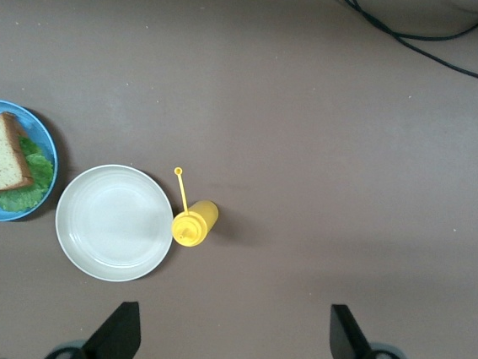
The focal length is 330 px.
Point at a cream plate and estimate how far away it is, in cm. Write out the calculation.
Position in the image: (114, 220)
Edges: (114, 165), (114, 280)
Apparent size = 280 - 165 = 115 px
True size ~ 19.8 cm
Distance from the camera = focal length * true size / apparent size = 330 * 19.8 / 115 = 56.8 cm
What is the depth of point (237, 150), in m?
0.561
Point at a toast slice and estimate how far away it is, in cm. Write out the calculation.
Position in the image: (8, 173)
Edges: (10, 113), (10, 188)
Apparent size = 188 - 113 = 75 px
True size ~ 12.3 cm
Distance from the camera = focal length * true size / apparent size = 330 * 12.3 / 75 = 54.1 cm
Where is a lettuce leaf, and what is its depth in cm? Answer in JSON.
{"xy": [24, 198], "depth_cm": 53.3}
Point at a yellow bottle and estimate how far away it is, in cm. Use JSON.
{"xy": [192, 224], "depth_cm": 42.3}
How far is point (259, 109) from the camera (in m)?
0.556
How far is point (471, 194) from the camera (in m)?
0.576
